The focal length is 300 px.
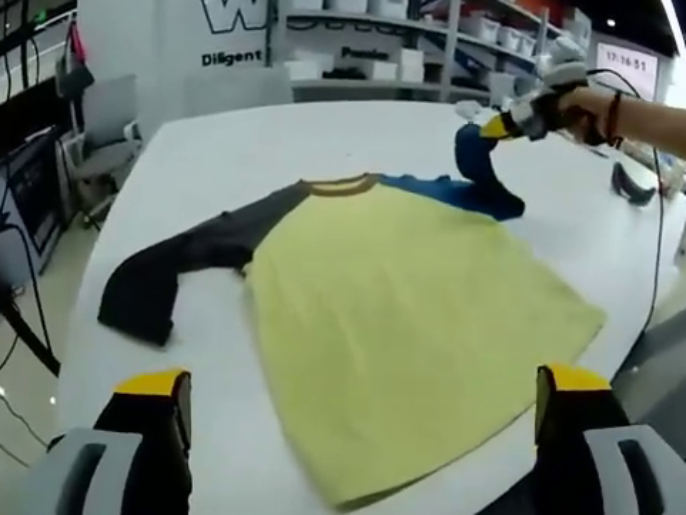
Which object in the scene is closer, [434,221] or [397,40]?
[434,221]

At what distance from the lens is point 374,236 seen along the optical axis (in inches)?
15.10

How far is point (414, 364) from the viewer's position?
0.806ft

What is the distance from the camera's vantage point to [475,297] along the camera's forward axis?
0.306m

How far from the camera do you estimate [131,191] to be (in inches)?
18.67

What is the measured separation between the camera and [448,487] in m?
0.161

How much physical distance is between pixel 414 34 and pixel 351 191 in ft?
9.979

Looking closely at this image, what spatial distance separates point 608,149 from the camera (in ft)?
3.766

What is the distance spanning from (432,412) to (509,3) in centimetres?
358.5

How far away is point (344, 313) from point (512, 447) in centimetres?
19.8

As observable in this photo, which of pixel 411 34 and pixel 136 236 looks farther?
pixel 411 34

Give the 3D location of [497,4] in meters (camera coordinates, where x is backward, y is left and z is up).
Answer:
(-2.069, -1.636, 2.681)

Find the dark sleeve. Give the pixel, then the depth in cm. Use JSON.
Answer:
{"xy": [170, 274], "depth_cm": 30.7}

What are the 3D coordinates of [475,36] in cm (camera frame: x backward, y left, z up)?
(-222.7, -132.3, 220.6)

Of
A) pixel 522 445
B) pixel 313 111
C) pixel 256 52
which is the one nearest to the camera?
pixel 522 445

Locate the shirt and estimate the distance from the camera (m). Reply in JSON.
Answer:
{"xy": [405, 324], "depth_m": 0.279}

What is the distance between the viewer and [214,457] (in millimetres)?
174

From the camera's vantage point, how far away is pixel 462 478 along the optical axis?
0.165m

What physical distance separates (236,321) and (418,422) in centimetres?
18.6
